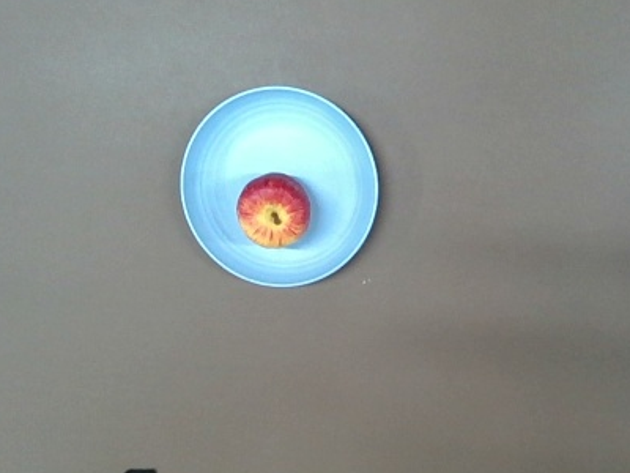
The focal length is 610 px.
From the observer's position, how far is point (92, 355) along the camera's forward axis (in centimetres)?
70.5

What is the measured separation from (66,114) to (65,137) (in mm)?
24

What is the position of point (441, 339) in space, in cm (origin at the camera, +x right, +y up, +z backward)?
(13.7, -11.1, -64.5)

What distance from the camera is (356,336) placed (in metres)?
0.658

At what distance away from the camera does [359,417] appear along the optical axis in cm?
67.1

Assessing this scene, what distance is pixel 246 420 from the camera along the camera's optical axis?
69.0 cm

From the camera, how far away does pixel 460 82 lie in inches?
23.89

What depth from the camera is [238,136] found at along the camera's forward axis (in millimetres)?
637

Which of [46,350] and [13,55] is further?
[46,350]

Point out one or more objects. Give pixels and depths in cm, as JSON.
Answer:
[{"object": "red apple", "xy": [274, 210], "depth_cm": 58.7}, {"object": "light blue plate", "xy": [336, 148], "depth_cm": 62.5}]

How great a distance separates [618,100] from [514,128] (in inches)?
4.15

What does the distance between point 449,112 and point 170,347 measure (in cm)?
39.3

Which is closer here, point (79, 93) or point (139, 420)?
point (79, 93)

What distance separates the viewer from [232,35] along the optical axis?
633 mm

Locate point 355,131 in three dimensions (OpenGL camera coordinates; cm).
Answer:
(4.1, 10.2, -60.9)

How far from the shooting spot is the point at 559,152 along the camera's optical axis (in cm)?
60.2

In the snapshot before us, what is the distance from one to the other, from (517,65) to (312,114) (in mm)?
208
